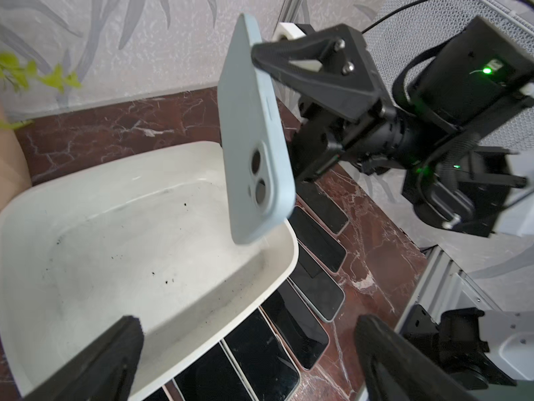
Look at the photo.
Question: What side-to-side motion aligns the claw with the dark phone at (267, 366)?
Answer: Right: 3.0 cm.

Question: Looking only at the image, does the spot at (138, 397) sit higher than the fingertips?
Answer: No.

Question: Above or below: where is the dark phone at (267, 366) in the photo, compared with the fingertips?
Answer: Below.

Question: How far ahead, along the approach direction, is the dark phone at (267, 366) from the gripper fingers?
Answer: 13.1 cm.

